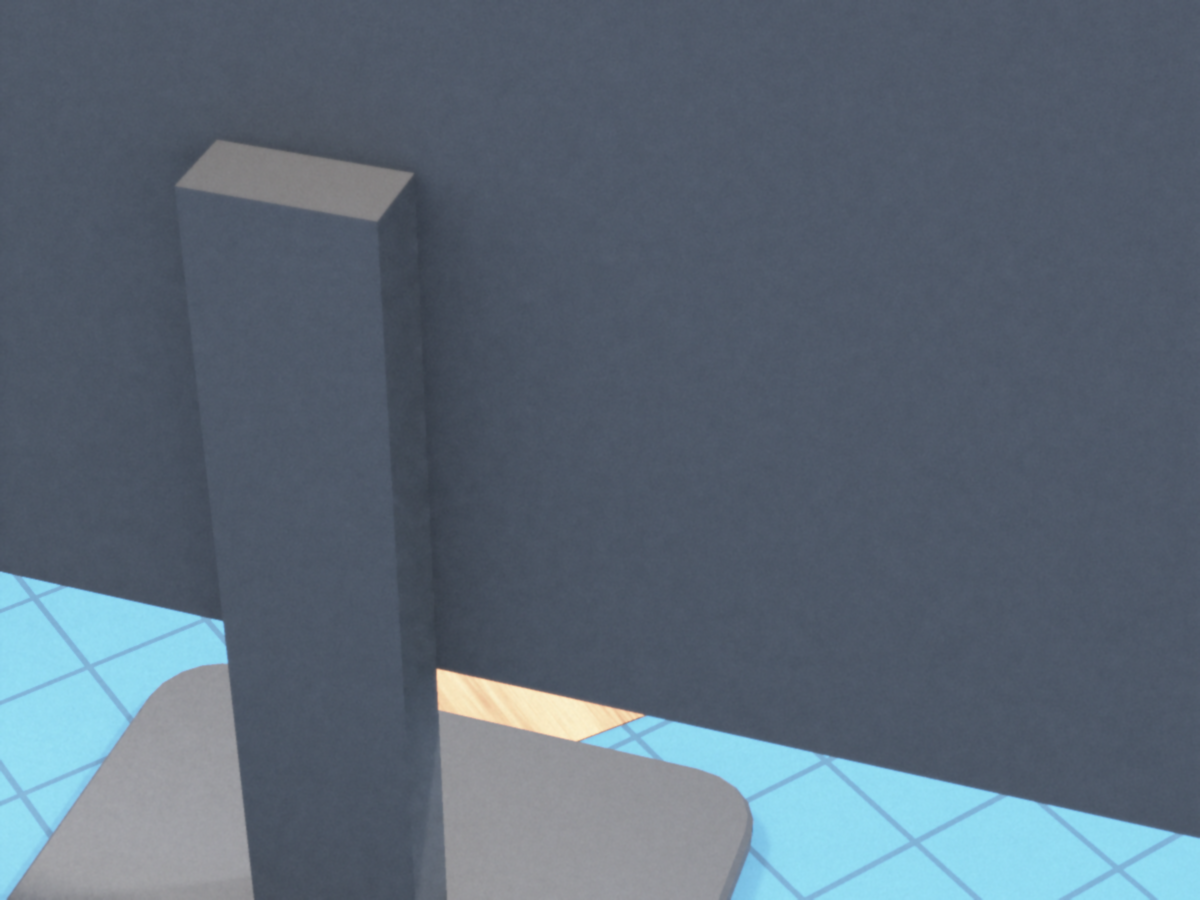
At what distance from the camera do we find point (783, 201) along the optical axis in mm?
605

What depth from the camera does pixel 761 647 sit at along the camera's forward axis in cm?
68.9

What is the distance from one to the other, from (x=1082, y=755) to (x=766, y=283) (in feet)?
0.534

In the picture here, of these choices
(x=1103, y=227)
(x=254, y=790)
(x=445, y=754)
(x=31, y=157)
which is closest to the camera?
(x=1103, y=227)

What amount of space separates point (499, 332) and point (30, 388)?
0.505 ft

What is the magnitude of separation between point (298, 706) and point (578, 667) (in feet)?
0.271

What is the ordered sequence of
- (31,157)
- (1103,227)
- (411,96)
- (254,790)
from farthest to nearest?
(254,790)
(31,157)
(411,96)
(1103,227)

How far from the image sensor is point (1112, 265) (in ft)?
1.924

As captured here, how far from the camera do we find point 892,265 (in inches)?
23.84

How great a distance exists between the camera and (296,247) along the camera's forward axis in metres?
0.626

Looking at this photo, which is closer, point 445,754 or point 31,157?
point 31,157

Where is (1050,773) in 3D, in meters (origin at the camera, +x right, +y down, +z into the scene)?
(0.124, 0.089, 0.682)

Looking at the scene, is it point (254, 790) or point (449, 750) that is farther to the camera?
point (449, 750)

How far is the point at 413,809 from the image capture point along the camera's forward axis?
2.413ft

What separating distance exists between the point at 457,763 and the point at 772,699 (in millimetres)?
181

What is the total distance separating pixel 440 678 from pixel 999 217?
37.0 cm

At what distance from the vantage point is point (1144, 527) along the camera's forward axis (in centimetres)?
62.6

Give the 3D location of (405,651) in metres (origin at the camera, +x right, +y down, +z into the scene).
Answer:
(-0.055, 0.057, 0.700)

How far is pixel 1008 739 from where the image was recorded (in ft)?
2.230

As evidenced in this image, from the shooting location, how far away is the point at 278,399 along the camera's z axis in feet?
2.155

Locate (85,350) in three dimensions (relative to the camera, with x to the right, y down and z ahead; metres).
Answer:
(-0.146, -0.028, 0.705)

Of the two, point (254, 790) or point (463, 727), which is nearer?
point (254, 790)

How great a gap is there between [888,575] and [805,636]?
0.113 ft
